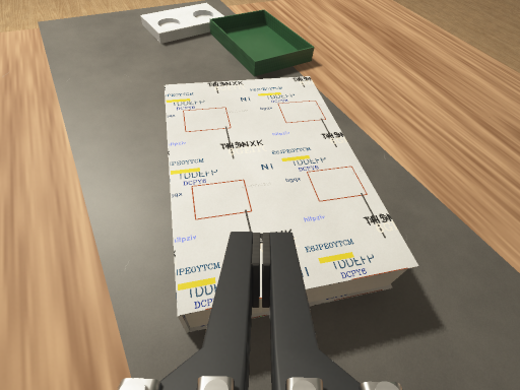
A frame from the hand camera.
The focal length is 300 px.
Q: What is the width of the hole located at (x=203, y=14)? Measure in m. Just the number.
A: 0.027
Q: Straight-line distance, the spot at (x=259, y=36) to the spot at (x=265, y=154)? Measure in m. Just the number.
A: 0.246
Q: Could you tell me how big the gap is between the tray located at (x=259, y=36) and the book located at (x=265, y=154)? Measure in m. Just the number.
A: 0.060
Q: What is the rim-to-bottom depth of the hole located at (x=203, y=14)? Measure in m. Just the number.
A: 0.005
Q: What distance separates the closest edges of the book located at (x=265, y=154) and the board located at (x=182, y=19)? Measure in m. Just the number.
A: 0.140
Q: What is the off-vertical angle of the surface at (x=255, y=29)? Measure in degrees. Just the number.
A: 89
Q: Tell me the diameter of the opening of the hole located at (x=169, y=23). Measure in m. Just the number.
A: 0.027
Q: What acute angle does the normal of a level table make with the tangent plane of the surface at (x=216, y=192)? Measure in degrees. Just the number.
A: 90
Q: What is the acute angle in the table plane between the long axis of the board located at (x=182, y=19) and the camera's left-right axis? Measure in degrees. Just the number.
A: 36
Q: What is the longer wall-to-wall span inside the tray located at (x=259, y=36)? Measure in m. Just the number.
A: 0.105
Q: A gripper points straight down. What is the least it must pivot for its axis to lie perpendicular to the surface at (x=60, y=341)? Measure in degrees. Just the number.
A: 0
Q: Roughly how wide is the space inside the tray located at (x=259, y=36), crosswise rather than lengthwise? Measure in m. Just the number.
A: 0.076
